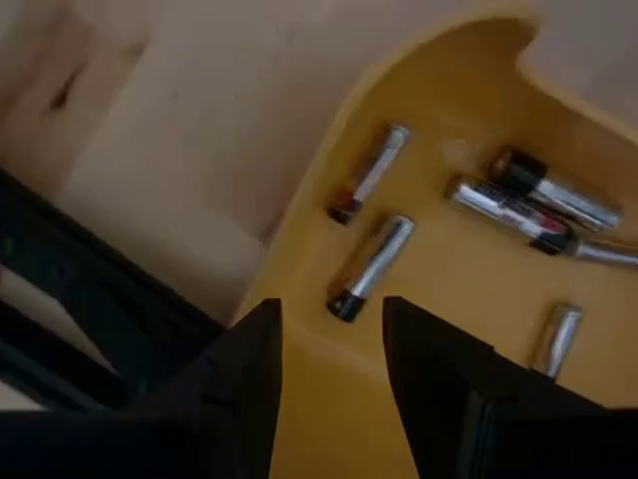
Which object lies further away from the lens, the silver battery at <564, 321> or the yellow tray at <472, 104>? The silver battery
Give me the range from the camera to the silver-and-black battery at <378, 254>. Approx. 175 mm
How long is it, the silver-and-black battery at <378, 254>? Approx. 50 mm
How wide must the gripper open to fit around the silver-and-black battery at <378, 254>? Approx. 14 mm
